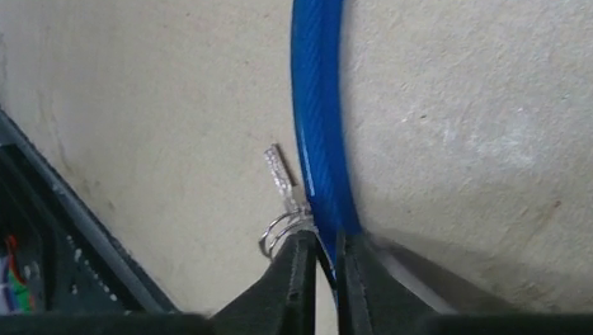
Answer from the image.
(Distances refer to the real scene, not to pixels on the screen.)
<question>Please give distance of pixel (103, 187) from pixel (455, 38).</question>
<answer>It's about 24.6 centimeters.</answer>
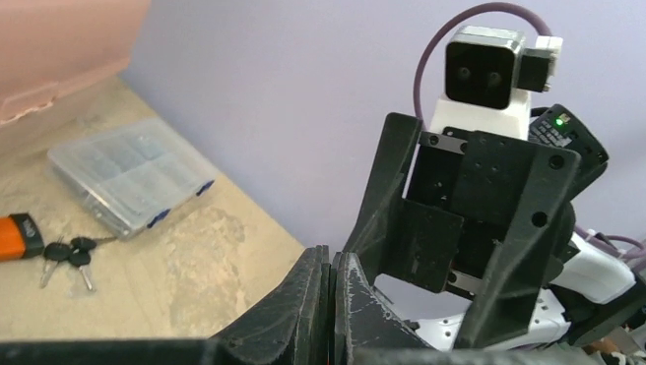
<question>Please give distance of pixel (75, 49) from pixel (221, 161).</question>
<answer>It's about 38.7 centimeters.</answer>
